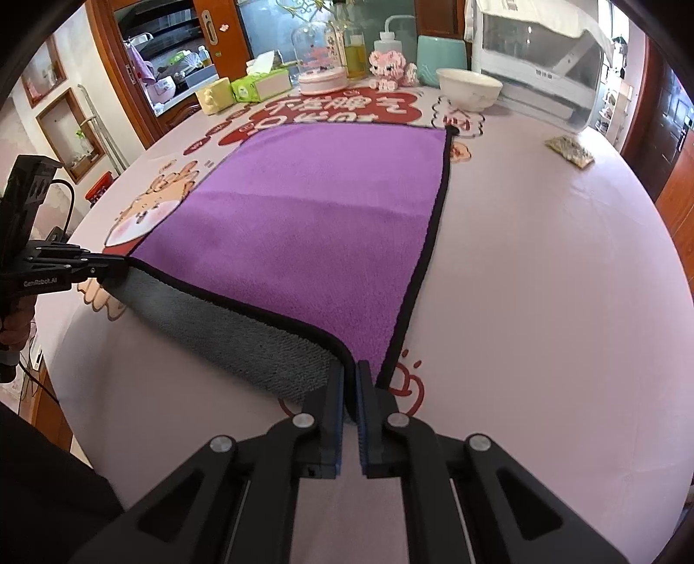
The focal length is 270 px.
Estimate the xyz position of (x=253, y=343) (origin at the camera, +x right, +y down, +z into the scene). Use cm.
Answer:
(-5.5, 2.7, 14.7)

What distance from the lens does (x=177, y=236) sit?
23.3 centimetres

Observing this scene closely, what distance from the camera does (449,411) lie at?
132 mm

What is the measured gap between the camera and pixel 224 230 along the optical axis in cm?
22.4

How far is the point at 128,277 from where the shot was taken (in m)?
0.195

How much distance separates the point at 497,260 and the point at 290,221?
6.72 inches

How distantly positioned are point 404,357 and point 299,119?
402 mm

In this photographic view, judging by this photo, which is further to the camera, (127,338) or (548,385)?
(127,338)

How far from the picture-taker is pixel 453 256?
0.184 metres

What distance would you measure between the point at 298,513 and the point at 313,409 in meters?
0.090

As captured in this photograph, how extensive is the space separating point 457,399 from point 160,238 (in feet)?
1.044

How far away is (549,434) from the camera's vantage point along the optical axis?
0.366ft

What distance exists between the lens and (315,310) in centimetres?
16.9

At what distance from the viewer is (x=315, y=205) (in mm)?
222

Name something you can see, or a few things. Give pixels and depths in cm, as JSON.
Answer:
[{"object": "grey underside", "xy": [226, 326], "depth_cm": 15.7}]

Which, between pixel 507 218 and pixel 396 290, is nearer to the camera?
pixel 396 290

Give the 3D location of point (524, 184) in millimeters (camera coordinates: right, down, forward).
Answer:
(191, -124, 221)
